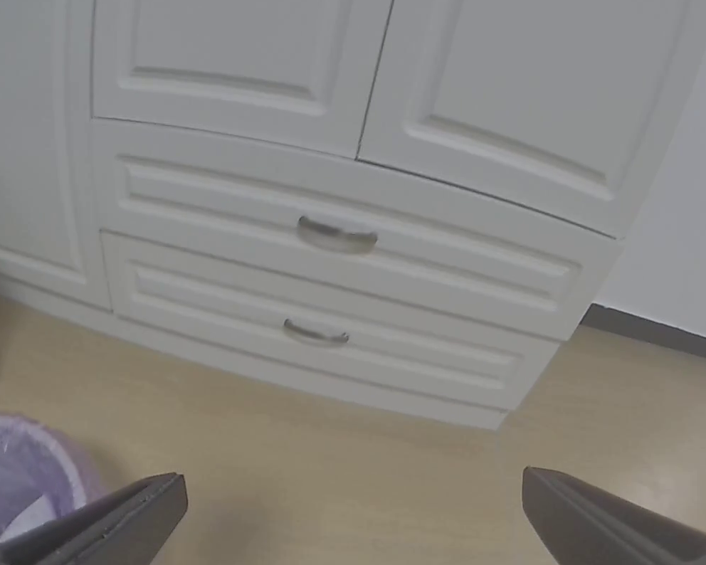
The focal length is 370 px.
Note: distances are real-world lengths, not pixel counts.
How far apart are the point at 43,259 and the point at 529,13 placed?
89.2cm

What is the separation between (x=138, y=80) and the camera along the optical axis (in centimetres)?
42.3

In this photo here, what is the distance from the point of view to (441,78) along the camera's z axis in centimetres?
39.8

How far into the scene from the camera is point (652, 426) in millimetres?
794

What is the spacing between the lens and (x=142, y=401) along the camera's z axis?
58.7 cm

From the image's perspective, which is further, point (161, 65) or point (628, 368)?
point (628, 368)

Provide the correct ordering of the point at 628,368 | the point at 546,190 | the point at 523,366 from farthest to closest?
the point at 628,368, the point at 523,366, the point at 546,190

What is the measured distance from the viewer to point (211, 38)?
1.293 ft

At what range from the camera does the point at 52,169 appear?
19.57 inches

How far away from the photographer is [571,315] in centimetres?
52.6

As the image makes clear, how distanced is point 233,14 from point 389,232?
13.48 inches

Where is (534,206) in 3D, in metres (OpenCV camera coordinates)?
(0.241, -0.102, 0.458)

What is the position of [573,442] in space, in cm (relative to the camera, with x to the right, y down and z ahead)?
(49.7, 35.5, 71.3)

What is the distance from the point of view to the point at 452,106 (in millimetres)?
413

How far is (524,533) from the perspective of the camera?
20.30 inches

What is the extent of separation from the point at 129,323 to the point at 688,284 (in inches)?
66.67

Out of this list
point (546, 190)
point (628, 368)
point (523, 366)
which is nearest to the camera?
point (546, 190)

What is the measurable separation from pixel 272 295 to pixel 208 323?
14.7 cm

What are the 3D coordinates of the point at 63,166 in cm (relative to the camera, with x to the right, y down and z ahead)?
(-47.3, -19.4, 49.4)

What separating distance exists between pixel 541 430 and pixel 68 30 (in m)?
1.13

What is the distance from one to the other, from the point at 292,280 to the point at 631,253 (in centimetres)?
110.3

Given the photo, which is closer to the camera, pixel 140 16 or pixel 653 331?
pixel 140 16

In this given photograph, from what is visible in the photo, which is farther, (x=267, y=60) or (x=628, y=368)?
(x=628, y=368)
